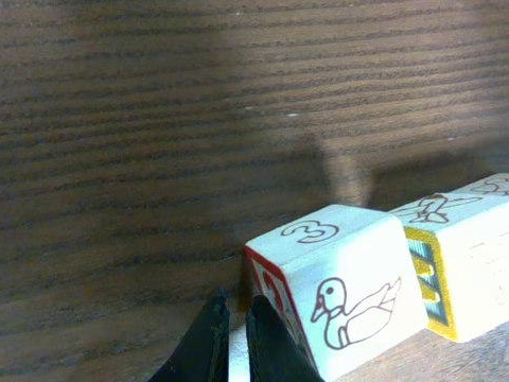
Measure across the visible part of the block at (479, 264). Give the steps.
True size ≈ 3.7 cm
Edges: (456, 193), (498, 324)
Size in the image = sqrt((498 - 456)^2 + (324 - 193)^2) = 138 px
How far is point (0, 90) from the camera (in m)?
0.081
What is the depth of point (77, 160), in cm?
8.6
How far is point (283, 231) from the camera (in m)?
0.096
